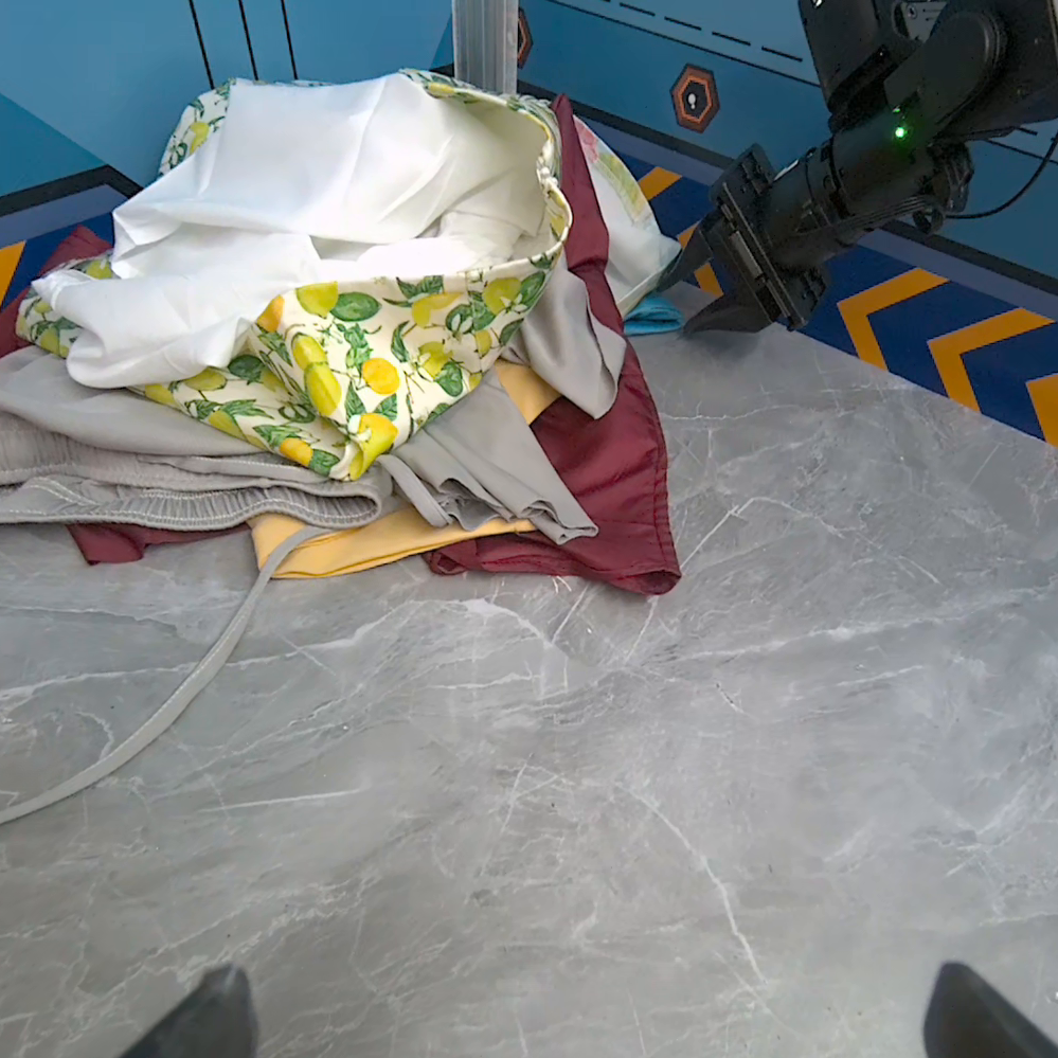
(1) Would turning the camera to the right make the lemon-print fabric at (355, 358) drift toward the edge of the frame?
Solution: yes
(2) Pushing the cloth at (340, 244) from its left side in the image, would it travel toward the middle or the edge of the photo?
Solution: the middle
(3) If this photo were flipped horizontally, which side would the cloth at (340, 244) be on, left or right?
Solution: right
